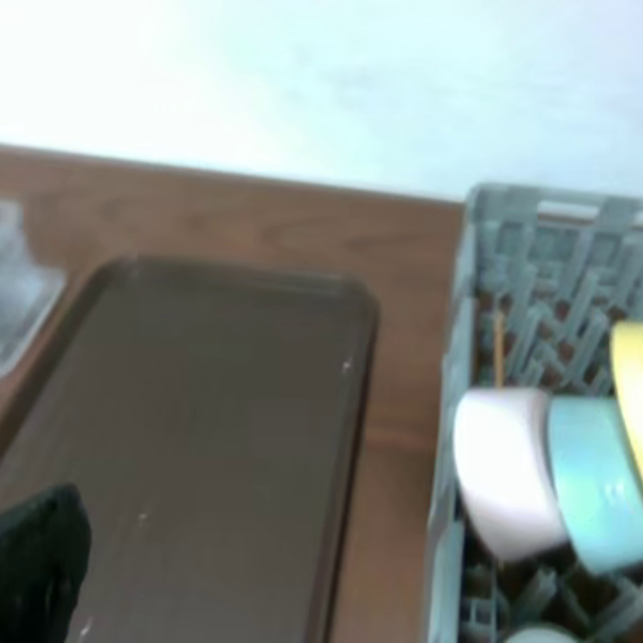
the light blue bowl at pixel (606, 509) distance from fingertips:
29.7 cm.
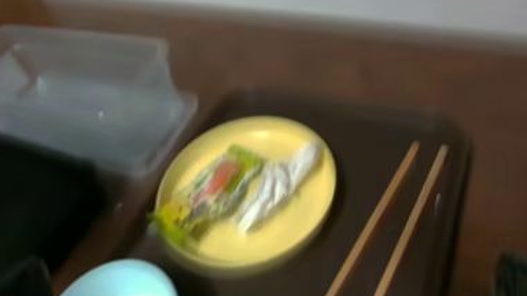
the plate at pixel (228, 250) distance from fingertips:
33.6 cm.
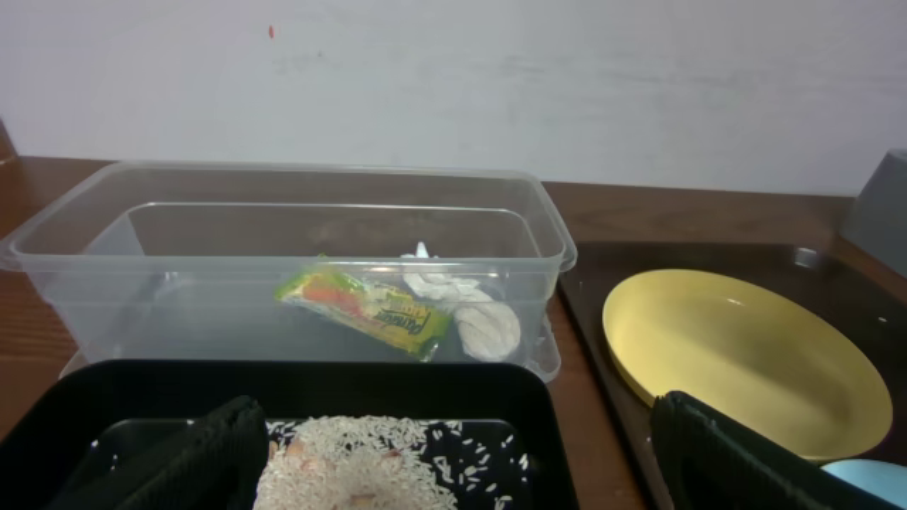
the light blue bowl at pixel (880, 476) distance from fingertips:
25.1 cm.
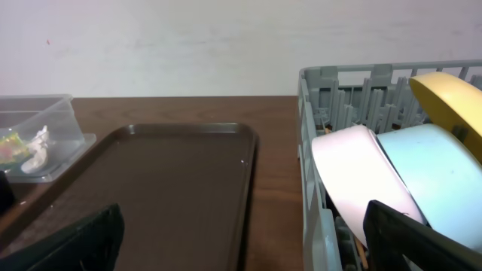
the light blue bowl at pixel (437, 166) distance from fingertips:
17.0 cm.
